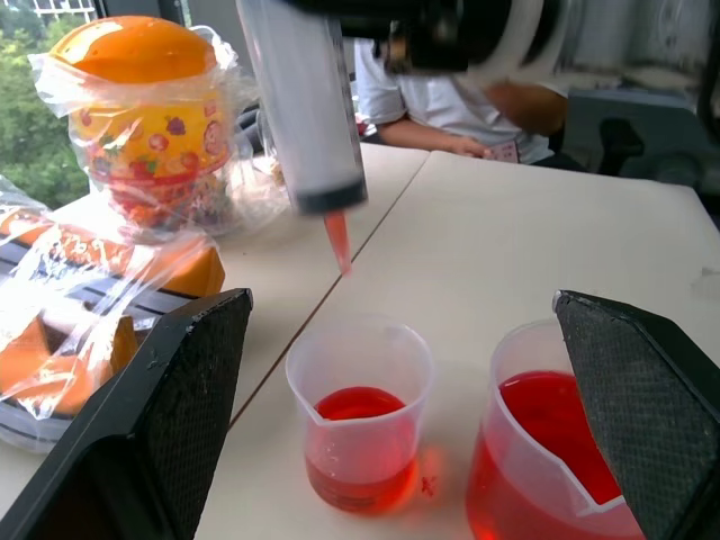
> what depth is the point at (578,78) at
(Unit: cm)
I'd say 21.4 cm.
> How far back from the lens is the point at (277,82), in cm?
Estimated at 18.4 cm.
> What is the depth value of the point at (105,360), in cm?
The depth is 26.3 cm.
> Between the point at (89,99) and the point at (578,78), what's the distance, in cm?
~39.6 cm
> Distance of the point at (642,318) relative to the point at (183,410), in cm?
They're about 7.7 cm apart.
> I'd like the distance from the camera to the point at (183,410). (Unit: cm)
Its depth is about 6.8 cm.
